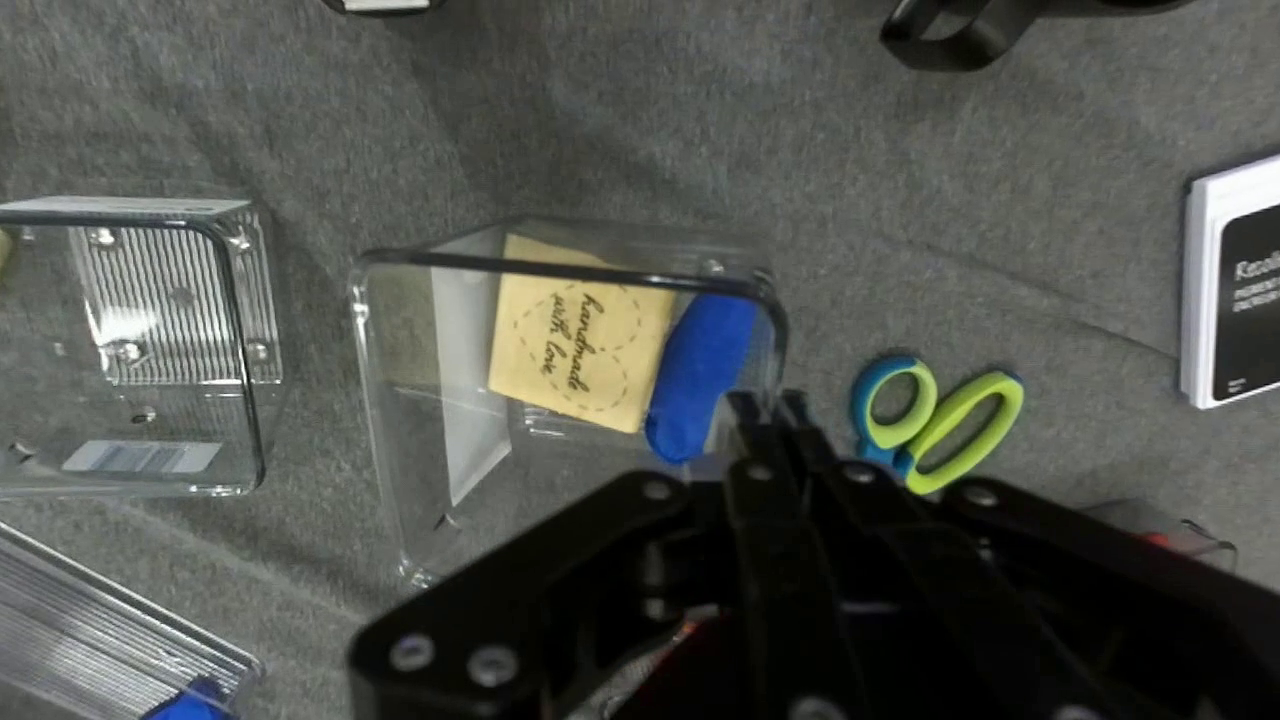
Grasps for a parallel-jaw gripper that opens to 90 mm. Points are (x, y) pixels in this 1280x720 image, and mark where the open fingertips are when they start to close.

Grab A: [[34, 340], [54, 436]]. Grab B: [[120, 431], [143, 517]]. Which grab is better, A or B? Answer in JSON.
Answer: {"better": "B", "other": "misses"}

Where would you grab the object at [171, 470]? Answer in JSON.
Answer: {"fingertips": [[125, 417], [155, 526]]}

